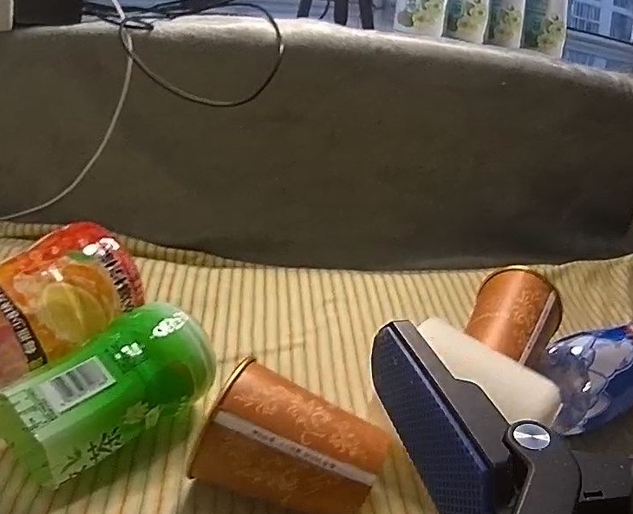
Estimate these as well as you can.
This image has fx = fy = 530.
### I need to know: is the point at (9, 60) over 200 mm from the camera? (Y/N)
Y

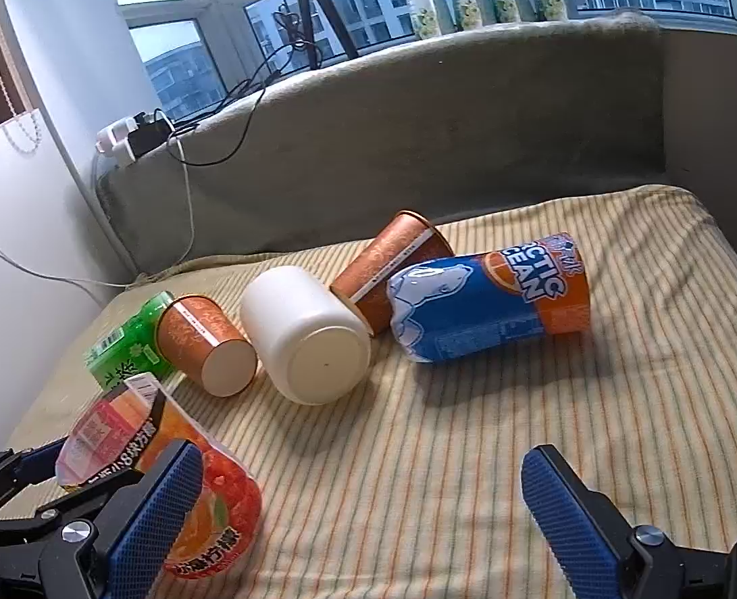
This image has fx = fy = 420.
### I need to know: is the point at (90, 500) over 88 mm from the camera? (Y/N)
Y

